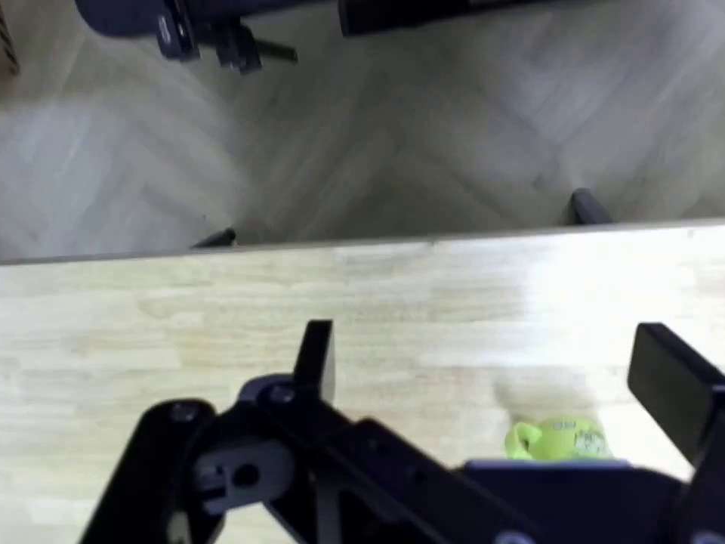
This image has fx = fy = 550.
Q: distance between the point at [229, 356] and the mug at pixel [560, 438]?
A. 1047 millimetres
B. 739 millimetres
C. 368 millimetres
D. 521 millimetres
C

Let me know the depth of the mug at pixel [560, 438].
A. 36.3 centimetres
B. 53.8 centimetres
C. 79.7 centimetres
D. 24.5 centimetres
B

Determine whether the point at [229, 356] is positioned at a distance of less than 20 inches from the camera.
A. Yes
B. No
B

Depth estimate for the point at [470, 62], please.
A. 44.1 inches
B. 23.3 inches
A

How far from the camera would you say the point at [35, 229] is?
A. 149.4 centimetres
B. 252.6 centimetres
A

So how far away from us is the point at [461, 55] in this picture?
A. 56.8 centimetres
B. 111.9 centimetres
B

